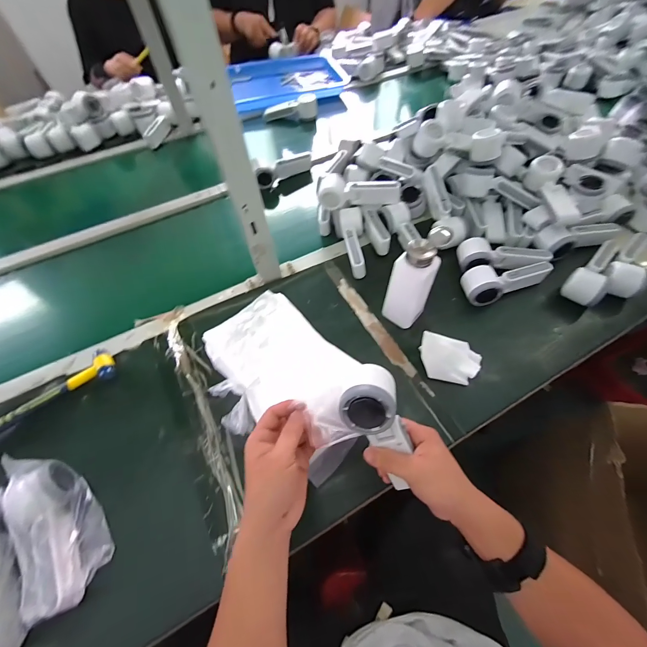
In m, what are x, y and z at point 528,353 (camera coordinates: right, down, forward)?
(0.348, 0.049, 0.519)

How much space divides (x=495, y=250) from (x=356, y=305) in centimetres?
29.0

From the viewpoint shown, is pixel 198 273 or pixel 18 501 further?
pixel 198 273

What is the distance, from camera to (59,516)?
402 millimetres

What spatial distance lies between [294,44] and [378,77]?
0.380 meters

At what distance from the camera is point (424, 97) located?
3.980ft

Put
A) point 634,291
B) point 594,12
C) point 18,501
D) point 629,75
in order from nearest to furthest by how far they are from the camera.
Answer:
point 18,501 < point 634,291 < point 629,75 < point 594,12

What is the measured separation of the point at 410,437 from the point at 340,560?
38.6cm

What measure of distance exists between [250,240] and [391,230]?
292mm

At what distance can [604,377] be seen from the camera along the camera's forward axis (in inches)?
41.39

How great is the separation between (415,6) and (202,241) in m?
1.422

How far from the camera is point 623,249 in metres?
0.579

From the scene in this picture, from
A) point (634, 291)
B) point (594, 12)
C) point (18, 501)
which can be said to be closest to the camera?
point (18, 501)

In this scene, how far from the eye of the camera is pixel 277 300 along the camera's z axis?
532mm

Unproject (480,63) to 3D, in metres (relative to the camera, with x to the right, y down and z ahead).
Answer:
(0.525, -0.868, 1.024)

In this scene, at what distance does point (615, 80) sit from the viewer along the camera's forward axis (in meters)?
0.946

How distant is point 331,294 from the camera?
23.74 inches

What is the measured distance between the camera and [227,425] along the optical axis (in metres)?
0.476

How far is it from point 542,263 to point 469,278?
5.77 inches

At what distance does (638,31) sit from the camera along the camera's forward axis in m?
0.916

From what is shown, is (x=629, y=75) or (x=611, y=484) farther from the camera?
(x=629, y=75)

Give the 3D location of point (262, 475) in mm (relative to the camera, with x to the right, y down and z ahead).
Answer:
(-61, 154, 321)
